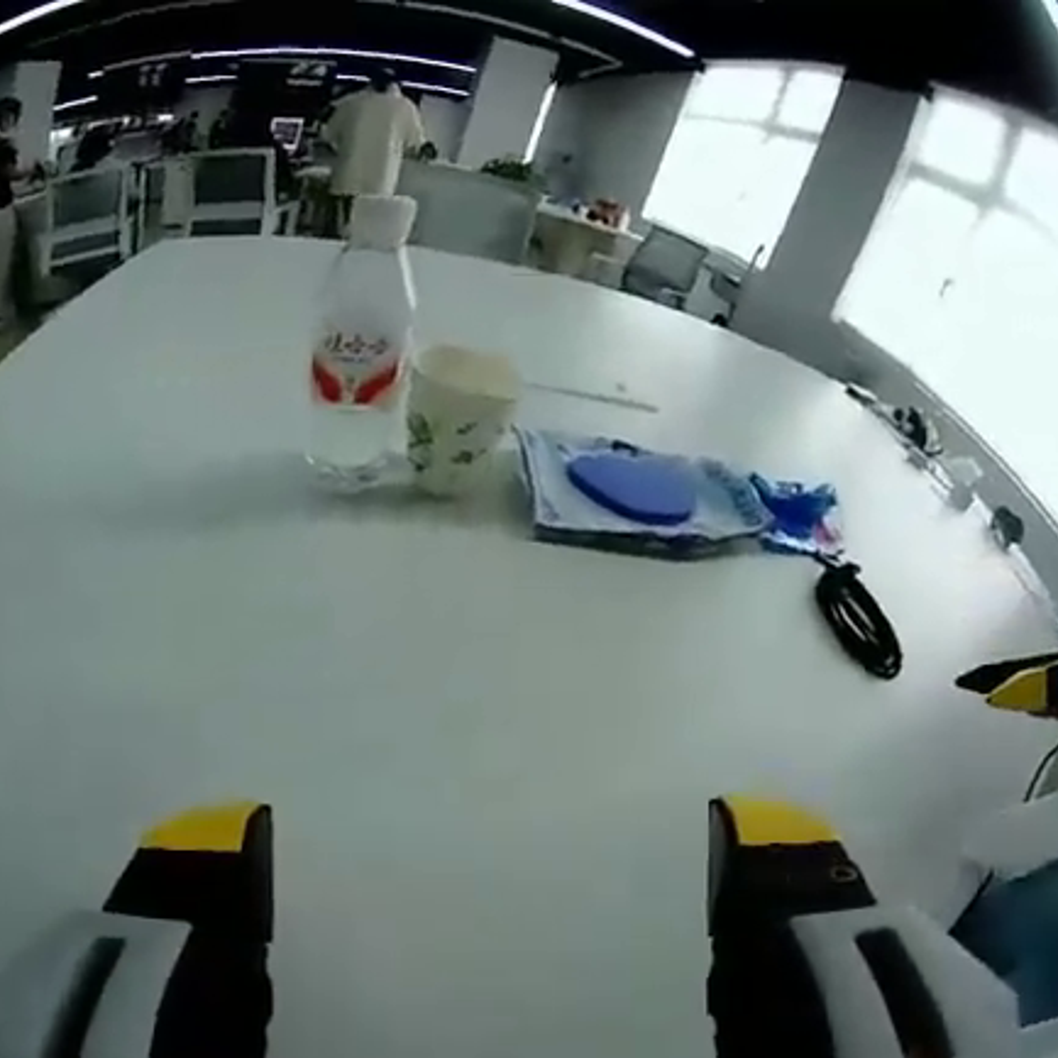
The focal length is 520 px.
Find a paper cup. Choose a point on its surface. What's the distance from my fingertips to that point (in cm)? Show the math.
Where the fingertips would meet: pixel (481, 781), depth: about 12.4 cm
Paper cup: pixel (465, 392), depth: about 26.7 cm
Ahead = object depth - fingertip depth = 26.7 - 12.4 = 14.3 cm
Right of the fingertips: about -1.1 cm
Down from the fingertips: about -15.3 cm
Distance = sqrt(ahead^2 + right^2 + down^2) = sqrt(14.3^2 + (-1.1)^2 + (-15.3)^2) = 21.0 cm
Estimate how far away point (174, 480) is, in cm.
27.6
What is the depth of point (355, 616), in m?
0.246
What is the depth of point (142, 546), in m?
0.237
